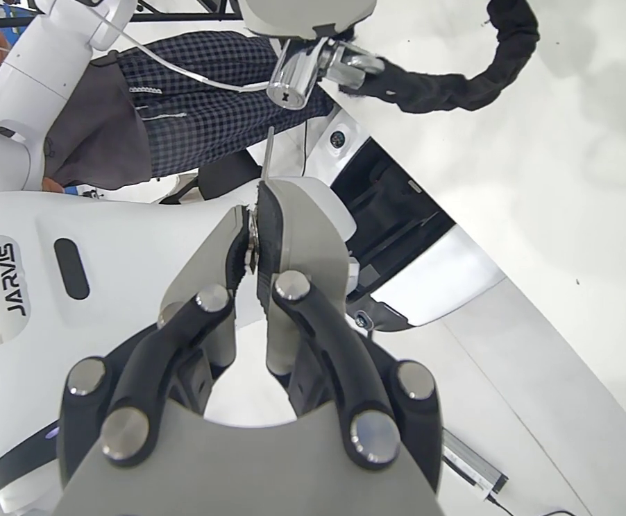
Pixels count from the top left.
**From the camera's point of view, which is nearer: the point at (282, 76) or the point at (611, 220)?**
the point at (282, 76)

**Camera distance of the point at (497, 121)?**
0.410 metres

**So how far away from us is the point at (615, 225) in this picture?**
0.379 metres

**Is it the point at (477, 259) or the point at (429, 6) that's farther from the camera?**
the point at (477, 259)

